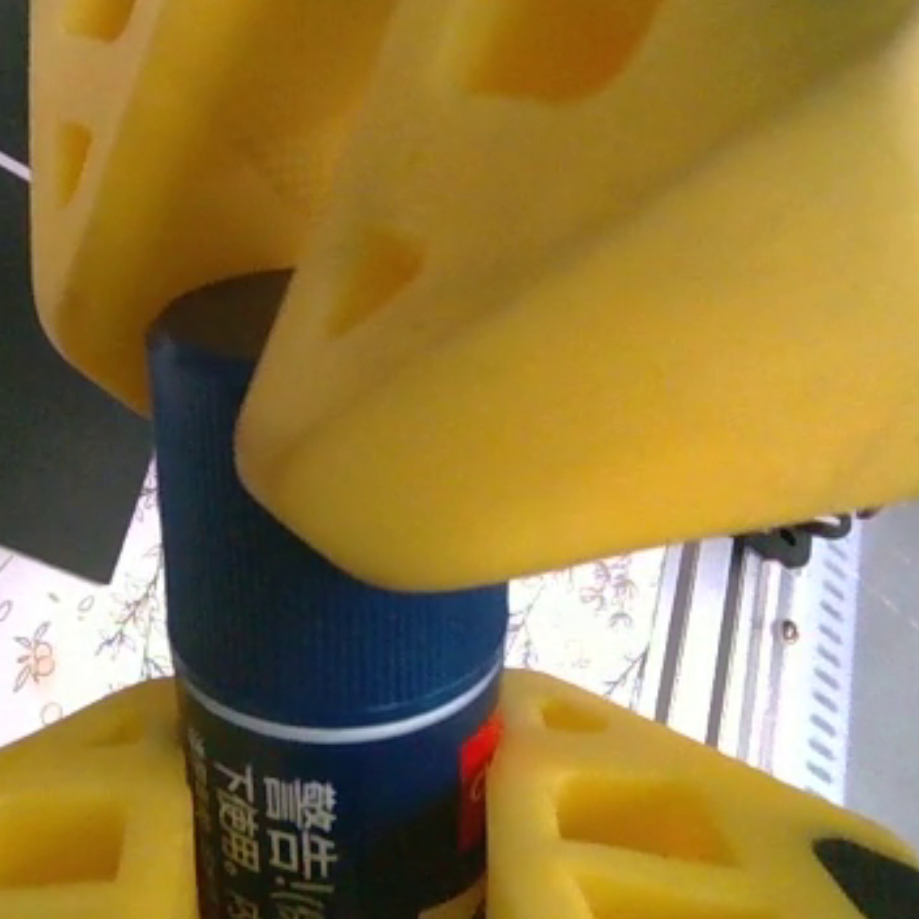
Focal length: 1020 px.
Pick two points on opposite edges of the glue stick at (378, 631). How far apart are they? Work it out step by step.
Real size ≈ 2.4 cm
Endpoints: (170, 646), (509, 623)
Size in the image = √((509 - 170)² + (646 - 623)²) = 340 px
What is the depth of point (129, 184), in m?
0.07
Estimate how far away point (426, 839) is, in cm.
7.1
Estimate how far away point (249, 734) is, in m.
0.07
